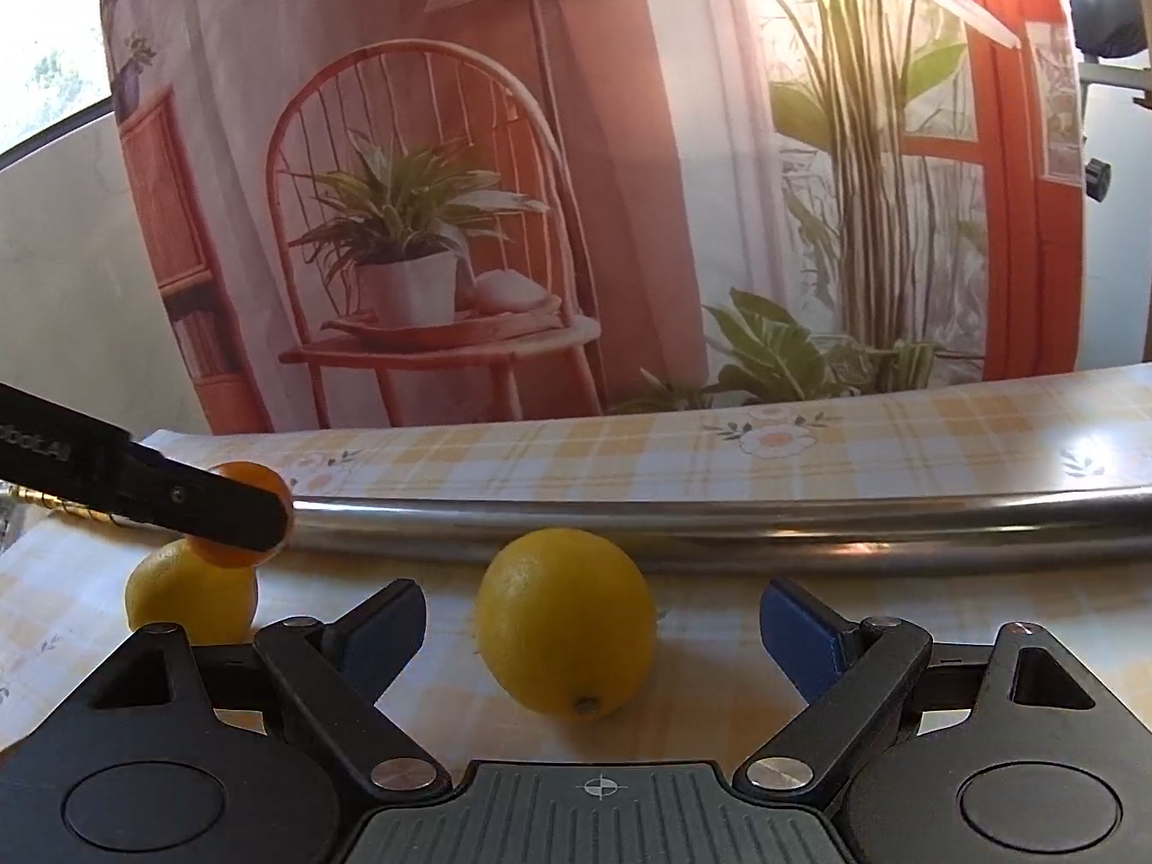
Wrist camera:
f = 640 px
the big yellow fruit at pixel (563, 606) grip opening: 53 mm
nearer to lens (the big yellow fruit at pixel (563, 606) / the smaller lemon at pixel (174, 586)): the big yellow fruit
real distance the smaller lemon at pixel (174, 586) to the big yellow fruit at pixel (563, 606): 166 mm
